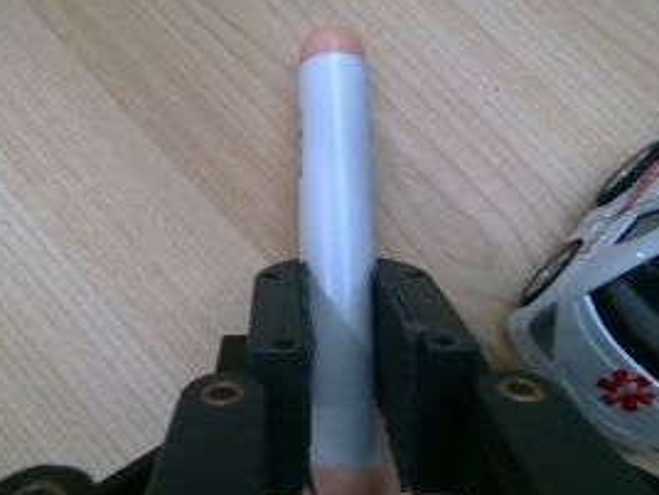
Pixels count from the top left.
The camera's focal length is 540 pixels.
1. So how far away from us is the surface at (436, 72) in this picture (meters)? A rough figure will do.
0.13 m
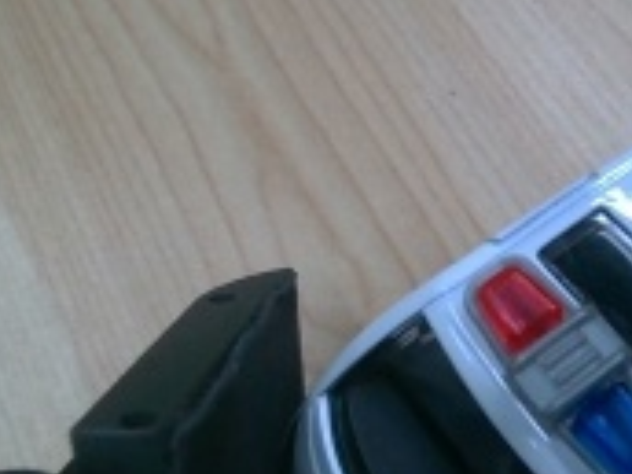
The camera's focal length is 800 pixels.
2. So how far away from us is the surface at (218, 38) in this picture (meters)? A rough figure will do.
0.14 m
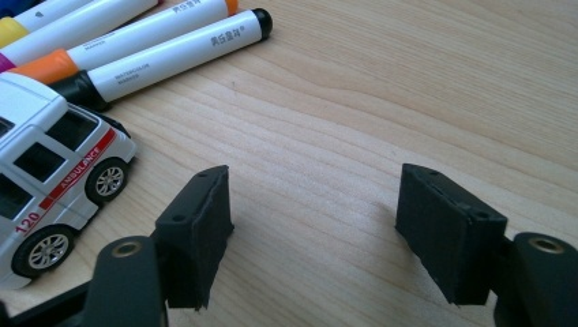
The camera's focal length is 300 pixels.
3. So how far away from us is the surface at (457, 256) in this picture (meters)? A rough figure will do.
0.06 m
